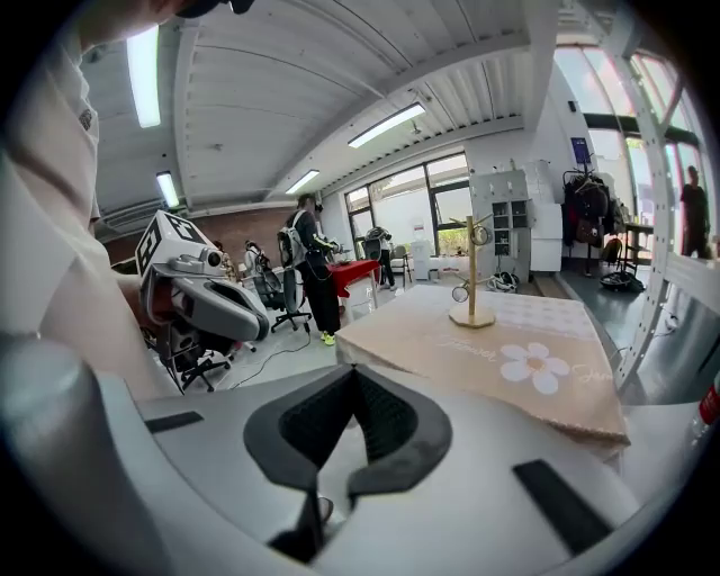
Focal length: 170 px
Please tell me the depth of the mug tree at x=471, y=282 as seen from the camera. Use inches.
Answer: It's about 19.3 inches away.
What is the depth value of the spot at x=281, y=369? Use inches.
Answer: Looks like 60.1 inches.
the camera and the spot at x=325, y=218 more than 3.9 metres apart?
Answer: yes
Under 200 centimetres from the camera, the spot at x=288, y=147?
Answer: no
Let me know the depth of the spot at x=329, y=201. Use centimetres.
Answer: Depth: 531.8 centimetres.
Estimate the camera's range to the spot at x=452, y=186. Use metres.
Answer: 3.081 metres.
